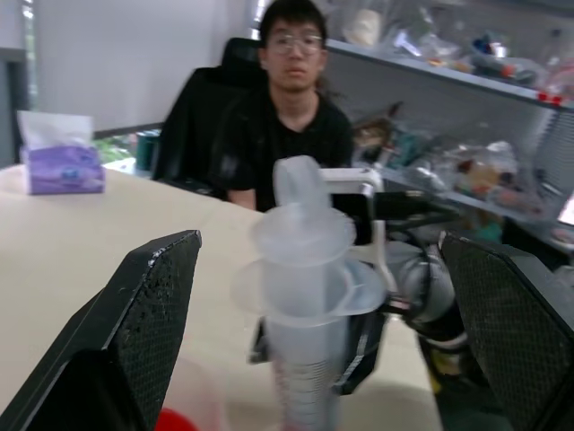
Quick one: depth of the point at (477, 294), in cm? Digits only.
8.5
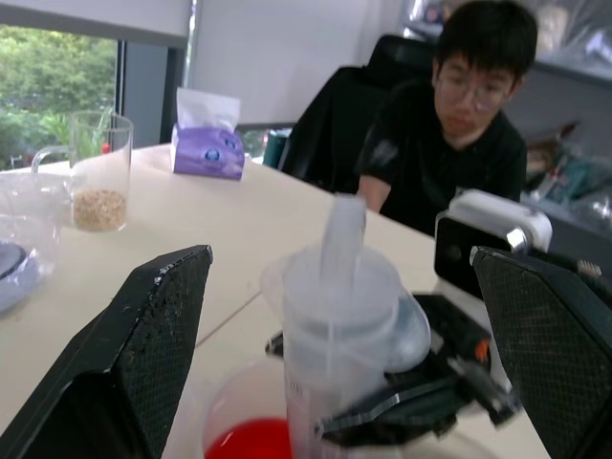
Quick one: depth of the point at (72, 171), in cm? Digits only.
41.4
